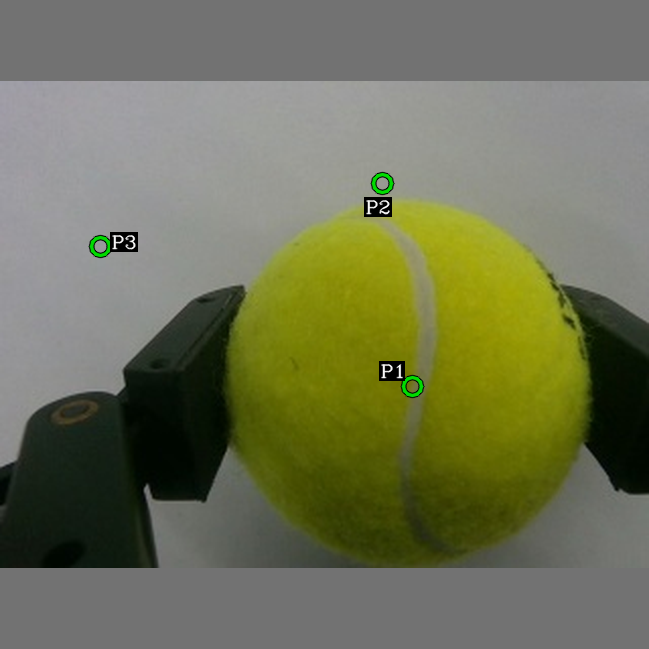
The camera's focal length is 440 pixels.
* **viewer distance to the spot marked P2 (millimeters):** 119
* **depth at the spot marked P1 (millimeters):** 63
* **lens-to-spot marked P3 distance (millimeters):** 131
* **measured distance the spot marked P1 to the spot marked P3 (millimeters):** 106
